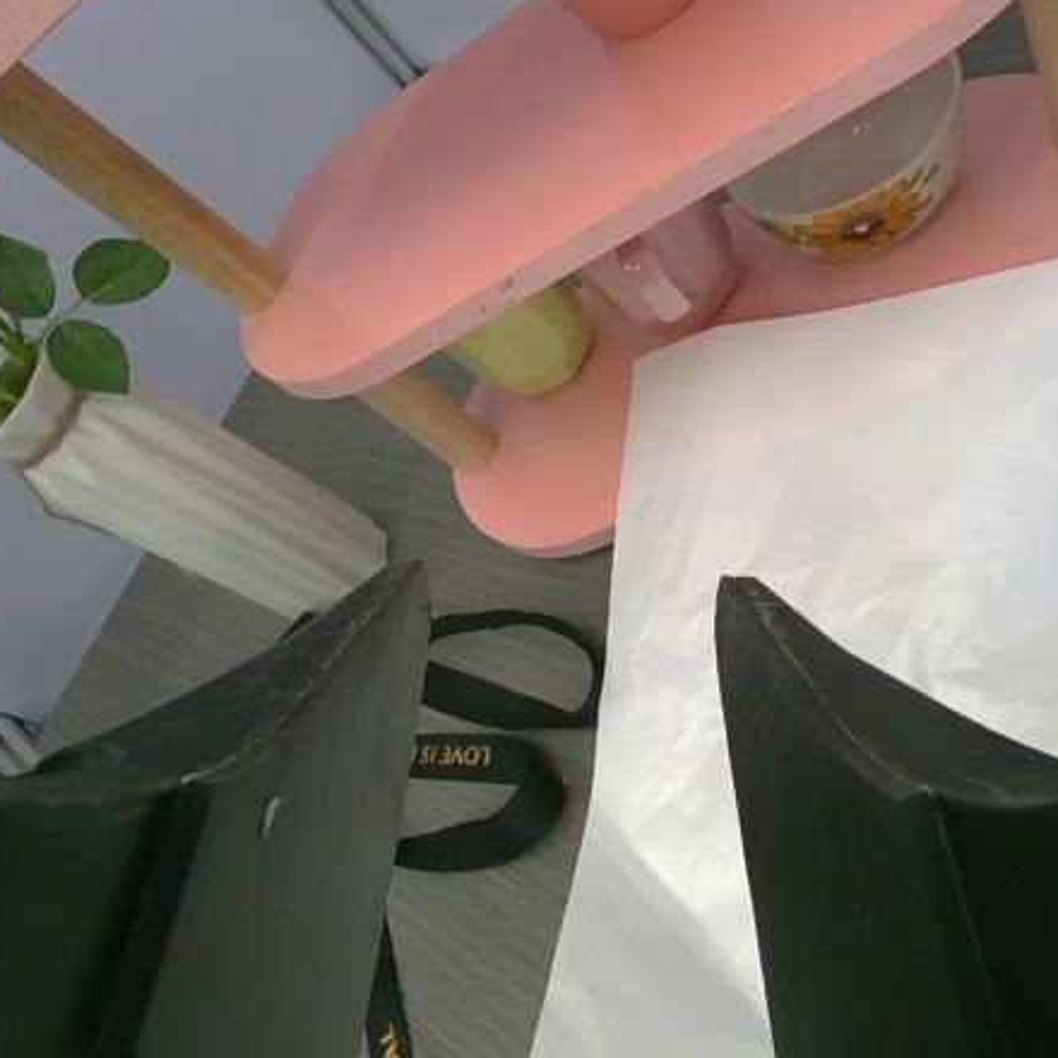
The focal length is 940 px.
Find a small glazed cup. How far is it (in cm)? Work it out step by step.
Pixel: (866, 179)
Endpoints: (775, 234), (960, 127)
Apparent size = √((960 − 775)² + (234 − 127)²) = 214 px
True size ≈ 8.9 cm
Distance = focal length × true size / apparent size = 940 × 8.9 / 214 = 39.1 cm
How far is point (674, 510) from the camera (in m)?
0.465
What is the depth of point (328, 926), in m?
0.094
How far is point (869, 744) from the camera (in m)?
0.079
